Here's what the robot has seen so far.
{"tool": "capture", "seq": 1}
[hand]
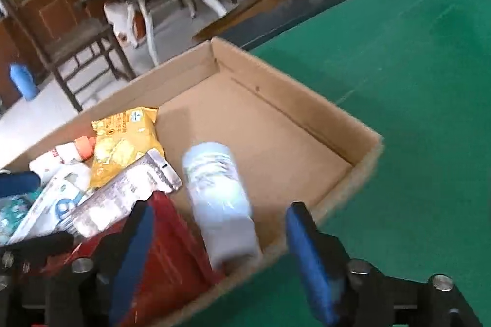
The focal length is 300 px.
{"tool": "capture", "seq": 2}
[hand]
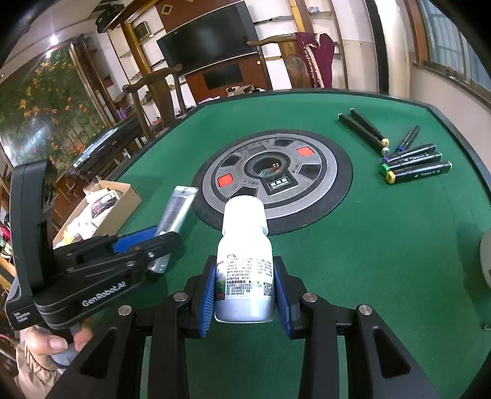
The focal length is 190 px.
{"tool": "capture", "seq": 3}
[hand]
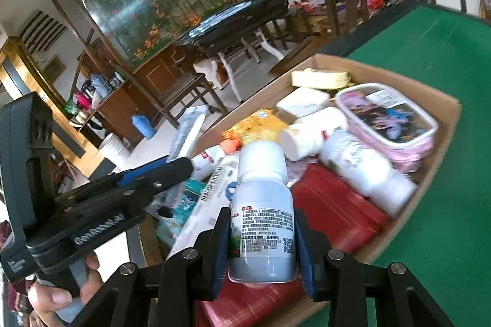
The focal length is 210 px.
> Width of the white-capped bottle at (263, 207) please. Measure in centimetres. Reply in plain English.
3.2 cm wide.
